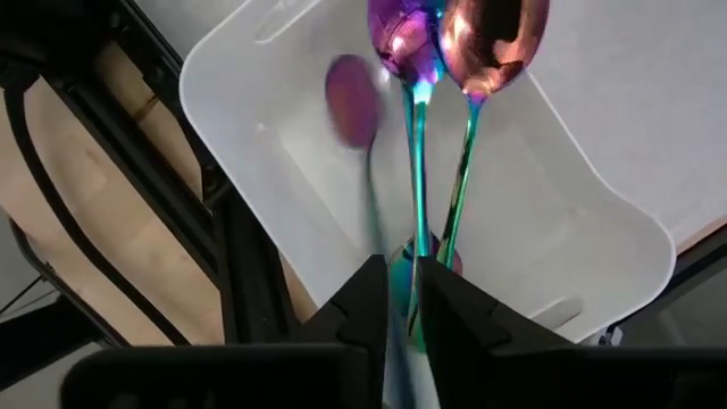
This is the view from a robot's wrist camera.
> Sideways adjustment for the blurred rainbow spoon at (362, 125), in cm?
left by 1.3 cm
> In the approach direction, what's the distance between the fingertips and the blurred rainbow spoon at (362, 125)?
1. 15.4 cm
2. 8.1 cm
1
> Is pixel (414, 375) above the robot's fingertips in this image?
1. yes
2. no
2
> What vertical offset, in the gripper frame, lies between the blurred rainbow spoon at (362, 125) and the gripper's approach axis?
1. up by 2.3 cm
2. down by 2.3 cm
1
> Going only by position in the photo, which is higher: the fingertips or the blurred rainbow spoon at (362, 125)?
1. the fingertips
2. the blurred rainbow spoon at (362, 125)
2
